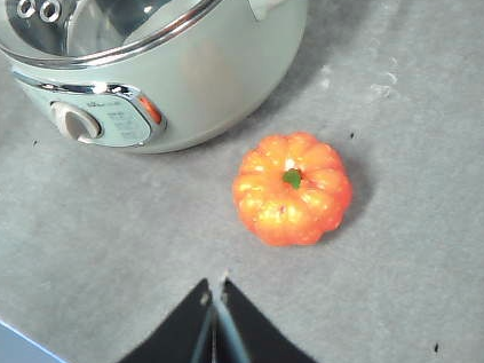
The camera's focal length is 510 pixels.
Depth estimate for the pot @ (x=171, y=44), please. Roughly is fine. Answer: 33 centimeters
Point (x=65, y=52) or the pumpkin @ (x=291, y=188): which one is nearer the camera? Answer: the pumpkin @ (x=291, y=188)
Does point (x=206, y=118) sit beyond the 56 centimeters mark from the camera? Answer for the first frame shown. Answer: no
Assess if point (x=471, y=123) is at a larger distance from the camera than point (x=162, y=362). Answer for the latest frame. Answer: yes
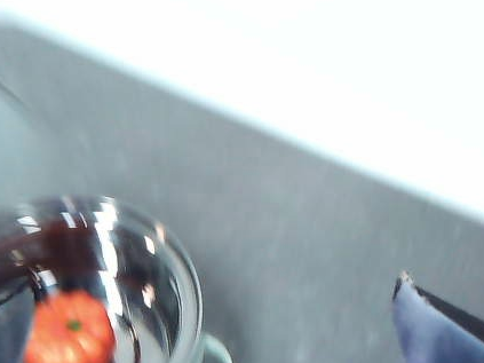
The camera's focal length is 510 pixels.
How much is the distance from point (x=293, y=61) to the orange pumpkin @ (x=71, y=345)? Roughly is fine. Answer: 50 centimeters
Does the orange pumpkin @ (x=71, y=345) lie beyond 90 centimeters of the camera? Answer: no
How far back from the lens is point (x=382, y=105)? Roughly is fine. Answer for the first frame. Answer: 41 centimeters
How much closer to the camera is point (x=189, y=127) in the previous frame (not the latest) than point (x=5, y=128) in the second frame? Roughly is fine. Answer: 36 centimeters
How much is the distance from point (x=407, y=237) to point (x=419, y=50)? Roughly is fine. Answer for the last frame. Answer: 25 centimeters
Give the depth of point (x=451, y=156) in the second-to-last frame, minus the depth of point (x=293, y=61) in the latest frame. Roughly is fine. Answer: -37 centimeters
